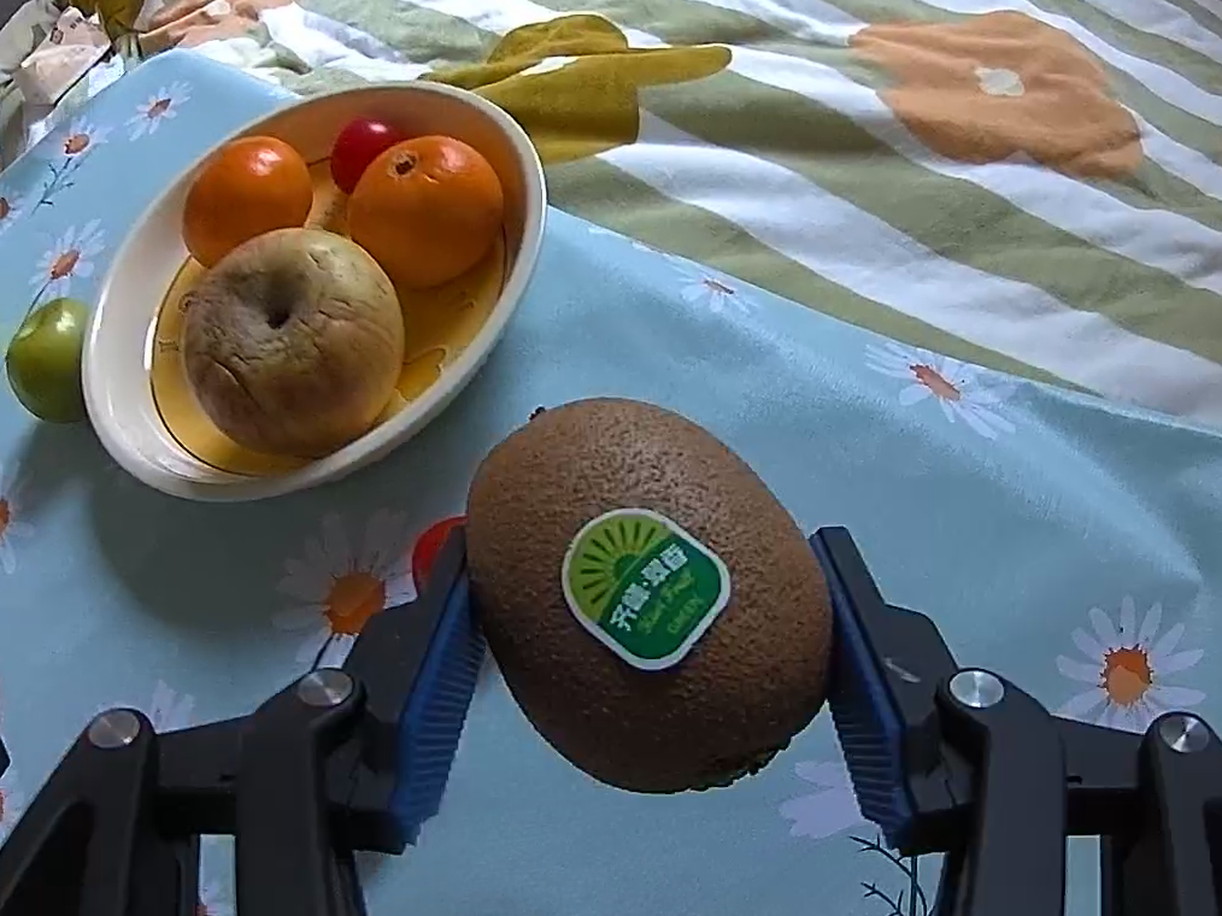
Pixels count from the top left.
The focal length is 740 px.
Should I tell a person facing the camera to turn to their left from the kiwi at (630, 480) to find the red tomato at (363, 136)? no
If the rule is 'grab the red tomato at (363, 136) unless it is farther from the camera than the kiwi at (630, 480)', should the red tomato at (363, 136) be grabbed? no
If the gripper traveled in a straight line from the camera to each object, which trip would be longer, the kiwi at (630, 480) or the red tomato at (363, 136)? the red tomato
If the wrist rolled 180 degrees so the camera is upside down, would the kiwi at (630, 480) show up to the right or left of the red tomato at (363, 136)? left
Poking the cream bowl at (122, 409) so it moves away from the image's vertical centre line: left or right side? right
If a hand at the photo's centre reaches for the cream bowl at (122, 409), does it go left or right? left
